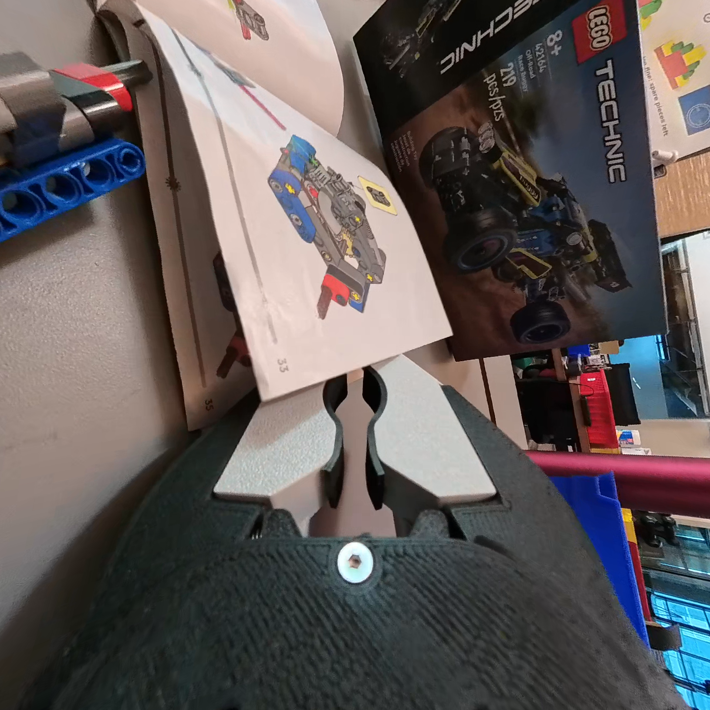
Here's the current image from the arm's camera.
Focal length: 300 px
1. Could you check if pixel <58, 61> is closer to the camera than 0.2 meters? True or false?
True
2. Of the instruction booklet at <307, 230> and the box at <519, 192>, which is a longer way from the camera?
box
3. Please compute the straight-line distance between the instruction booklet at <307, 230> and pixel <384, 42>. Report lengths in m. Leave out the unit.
0.200
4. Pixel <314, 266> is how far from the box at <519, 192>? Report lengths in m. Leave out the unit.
0.174
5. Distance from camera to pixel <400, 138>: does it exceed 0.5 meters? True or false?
False
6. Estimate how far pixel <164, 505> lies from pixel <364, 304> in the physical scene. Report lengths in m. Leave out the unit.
0.079
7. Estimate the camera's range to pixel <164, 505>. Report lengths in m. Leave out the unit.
0.062
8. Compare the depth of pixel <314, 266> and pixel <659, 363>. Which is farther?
pixel <659, 363>
